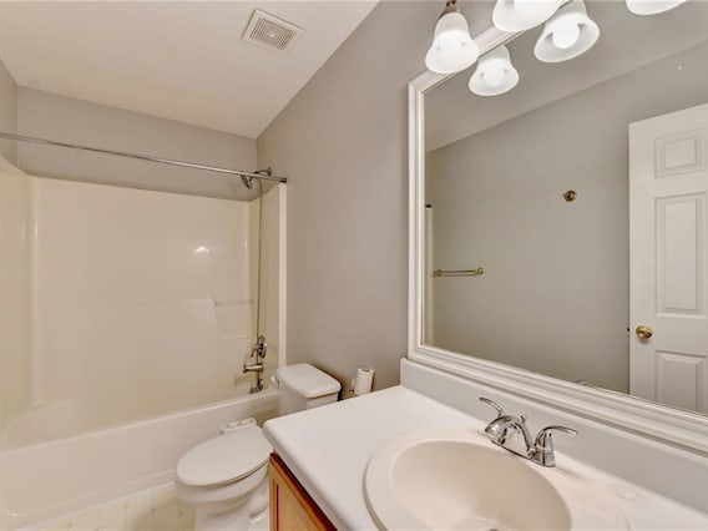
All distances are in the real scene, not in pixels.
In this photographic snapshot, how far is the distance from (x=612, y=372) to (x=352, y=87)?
1.48 meters

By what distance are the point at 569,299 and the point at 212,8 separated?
69.9 inches

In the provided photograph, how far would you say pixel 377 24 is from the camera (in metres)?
1.34

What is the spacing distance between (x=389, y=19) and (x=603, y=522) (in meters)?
1.62

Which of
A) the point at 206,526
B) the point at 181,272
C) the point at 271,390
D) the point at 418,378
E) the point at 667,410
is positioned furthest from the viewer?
the point at 181,272

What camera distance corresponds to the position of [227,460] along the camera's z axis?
1.30m

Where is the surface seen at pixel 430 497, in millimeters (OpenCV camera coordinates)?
(170, 515, 692)

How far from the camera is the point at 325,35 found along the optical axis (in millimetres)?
1530

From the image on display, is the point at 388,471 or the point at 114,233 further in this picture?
the point at 114,233

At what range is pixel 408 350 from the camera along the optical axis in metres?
1.15

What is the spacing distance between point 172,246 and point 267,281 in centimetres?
78

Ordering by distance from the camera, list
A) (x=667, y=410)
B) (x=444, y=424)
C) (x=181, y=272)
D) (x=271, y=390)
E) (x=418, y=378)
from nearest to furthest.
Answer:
(x=667, y=410) < (x=444, y=424) < (x=418, y=378) < (x=271, y=390) < (x=181, y=272)

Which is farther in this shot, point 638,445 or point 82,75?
point 82,75

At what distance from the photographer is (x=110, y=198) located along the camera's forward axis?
220 centimetres

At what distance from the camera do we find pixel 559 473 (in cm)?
61

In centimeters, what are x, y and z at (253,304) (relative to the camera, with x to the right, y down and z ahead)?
(-84, 33, 262)

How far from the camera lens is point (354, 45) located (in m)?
1.49

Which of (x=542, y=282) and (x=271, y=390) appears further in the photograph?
(x=271, y=390)

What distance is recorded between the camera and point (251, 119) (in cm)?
240

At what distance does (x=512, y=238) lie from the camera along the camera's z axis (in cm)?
92

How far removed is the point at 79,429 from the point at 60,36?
218 centimetres

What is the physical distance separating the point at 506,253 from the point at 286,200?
1556mm

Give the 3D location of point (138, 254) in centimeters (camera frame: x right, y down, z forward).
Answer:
(-156, -8, 228)
